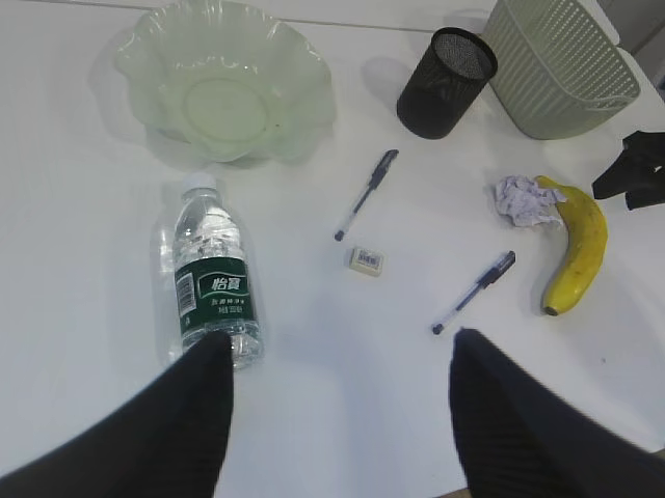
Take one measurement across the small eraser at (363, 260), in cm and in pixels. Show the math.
Actual span ≈ 3.2 cm
Opposite edges: (352, 257), (382, 266)
Span in pixels = √((382 - 352)² + (266 - 257)²) = 31 px
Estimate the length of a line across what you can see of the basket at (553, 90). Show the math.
Actual span ≈ 17.6 cm
Opposite edges: (498, 95), (601, 29)
Span in pixels = √((601 - 498)² + (95 - 29)²) = 122 px
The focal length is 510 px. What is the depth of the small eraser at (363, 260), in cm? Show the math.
Depth = focal length · actual span / span in pixels = 510 · 3.2 / 31 = 52.6 cm
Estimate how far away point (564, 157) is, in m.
0.705
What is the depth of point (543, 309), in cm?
56.0
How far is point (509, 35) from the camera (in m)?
0.675
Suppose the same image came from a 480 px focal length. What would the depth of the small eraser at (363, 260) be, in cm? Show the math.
Depth = focal length · actual span / span in pixels = 480 · 3.2 / 31 = 49.5 cm
